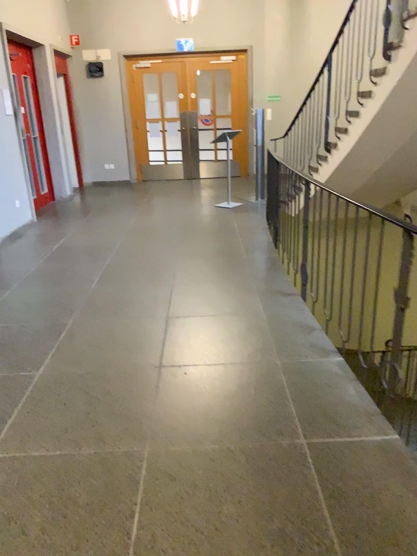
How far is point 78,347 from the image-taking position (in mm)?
2936

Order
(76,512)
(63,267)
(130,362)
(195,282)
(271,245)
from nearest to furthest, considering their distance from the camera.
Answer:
(76,512), (130,362), (195,282), (63,267), (271,245)

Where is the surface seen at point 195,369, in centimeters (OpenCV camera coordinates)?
(-7, 56, 264)

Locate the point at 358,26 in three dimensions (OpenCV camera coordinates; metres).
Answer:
(1.37, -2.23, 4.18)

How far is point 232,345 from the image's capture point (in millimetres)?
2896

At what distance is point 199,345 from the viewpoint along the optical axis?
2.91 m

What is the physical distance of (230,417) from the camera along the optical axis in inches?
87.0

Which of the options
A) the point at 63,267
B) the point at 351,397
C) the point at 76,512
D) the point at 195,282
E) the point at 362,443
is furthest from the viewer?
the point at 63,267

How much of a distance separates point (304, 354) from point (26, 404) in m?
1.57

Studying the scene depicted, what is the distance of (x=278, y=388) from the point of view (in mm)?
2426

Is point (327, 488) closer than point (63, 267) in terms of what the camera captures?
Yes

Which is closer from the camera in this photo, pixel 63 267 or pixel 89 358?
pixel 89 358

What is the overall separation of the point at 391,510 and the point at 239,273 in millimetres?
2647

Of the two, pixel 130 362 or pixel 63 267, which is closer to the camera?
pixel 130 362

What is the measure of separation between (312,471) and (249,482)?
0.26m

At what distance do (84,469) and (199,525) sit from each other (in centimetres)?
56

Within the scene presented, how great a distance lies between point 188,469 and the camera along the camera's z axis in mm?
1895

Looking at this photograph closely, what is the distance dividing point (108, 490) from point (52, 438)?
45cm

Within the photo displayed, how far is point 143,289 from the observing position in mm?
3863

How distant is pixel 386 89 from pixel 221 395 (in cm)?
279

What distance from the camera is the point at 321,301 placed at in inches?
123

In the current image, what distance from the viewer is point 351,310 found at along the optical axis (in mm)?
2605

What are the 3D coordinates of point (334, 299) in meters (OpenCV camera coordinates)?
(0.78, 0.17, 2.85)
